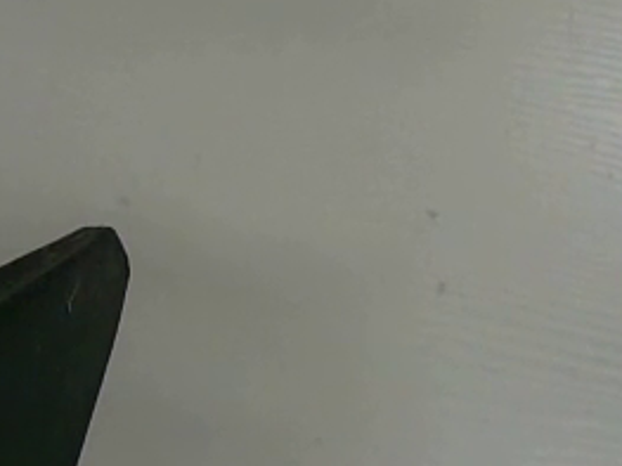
Check whether the distance from the camera to the spot at (372,292) is below 700 millimetres. Reply YES or NO.
Answer: YES.
Need depth of the spot at (452,235) from the camera.
Answer: About 295 millimetres.
I'd like the distance from the camera to the spot at (424,462).
Answer: About 301 millimetres.
